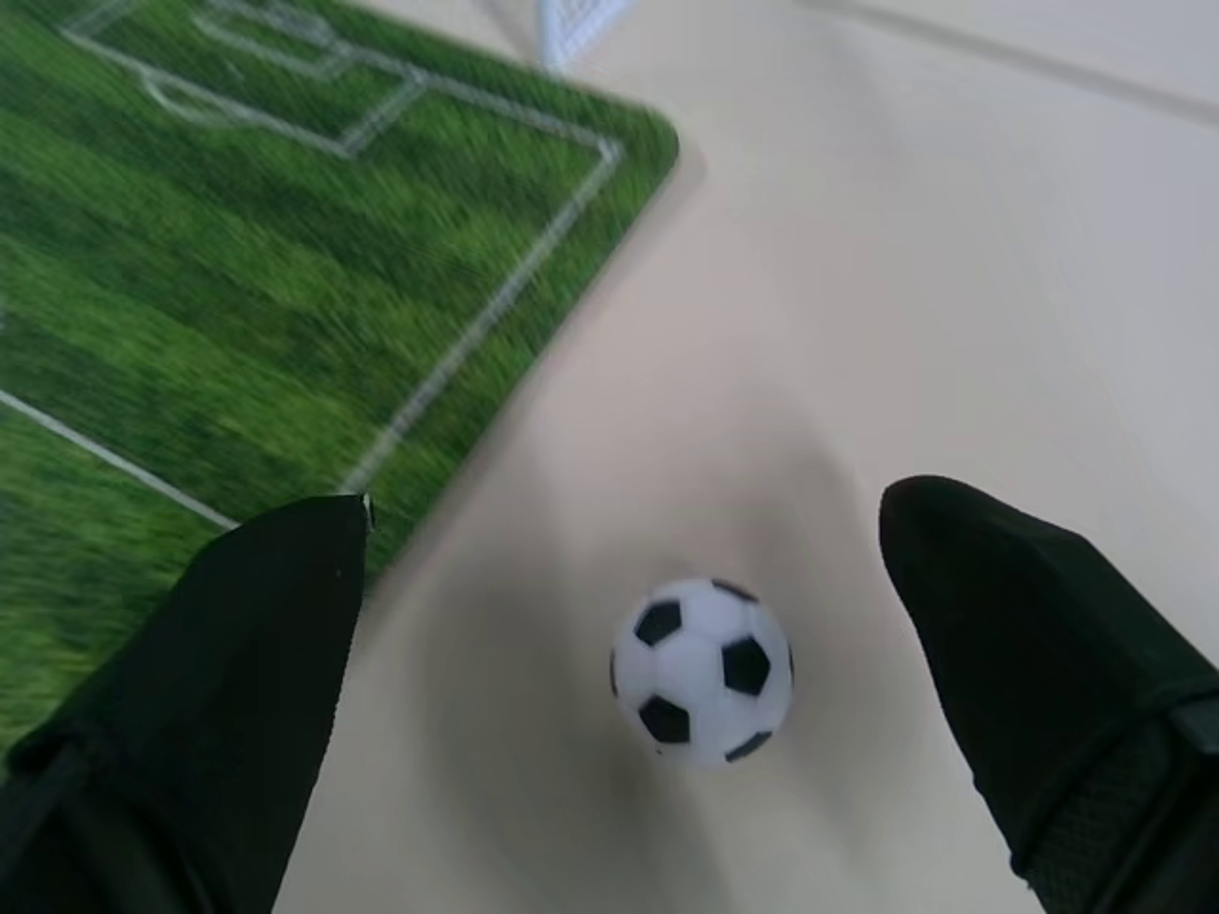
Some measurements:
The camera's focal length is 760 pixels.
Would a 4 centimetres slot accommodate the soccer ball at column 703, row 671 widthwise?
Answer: yes
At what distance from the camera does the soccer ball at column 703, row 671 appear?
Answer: 96 millimetres
